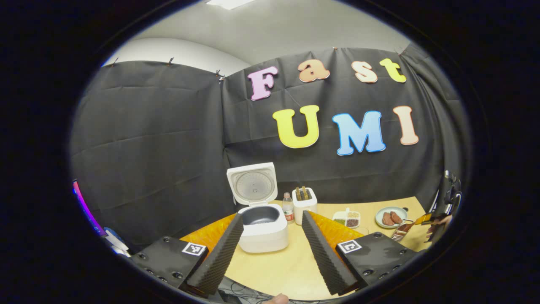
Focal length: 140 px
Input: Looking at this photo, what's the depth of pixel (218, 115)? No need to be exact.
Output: 123 centimeters
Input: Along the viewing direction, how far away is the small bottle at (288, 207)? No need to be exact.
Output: 71 centimeters
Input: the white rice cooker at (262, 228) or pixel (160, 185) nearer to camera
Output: The white rice cooker at (262, 228)
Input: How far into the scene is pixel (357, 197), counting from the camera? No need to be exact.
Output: 83 centimeters
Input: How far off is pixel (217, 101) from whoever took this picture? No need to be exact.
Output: 122 centimeters
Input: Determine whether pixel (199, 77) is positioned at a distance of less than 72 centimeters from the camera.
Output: No
